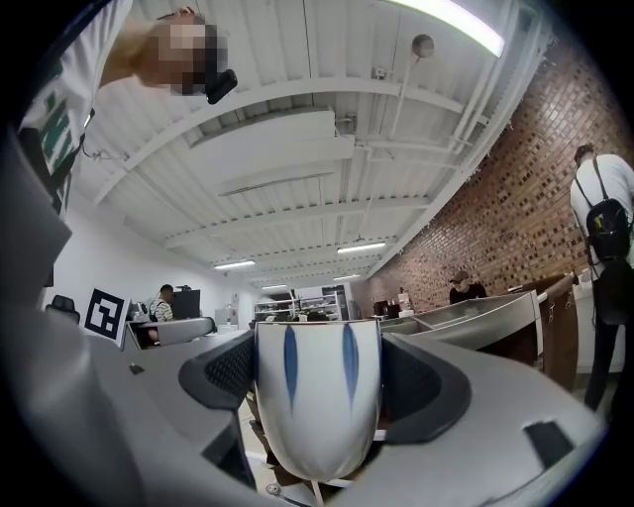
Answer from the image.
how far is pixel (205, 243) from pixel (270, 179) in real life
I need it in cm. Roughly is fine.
~262cm
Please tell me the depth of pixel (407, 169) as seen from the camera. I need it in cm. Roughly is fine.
~192cm
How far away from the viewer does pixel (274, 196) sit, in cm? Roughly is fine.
~216cm
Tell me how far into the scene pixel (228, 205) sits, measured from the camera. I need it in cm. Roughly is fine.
~214cm
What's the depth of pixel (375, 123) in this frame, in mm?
~1284mm
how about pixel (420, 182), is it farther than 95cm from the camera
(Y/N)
Y
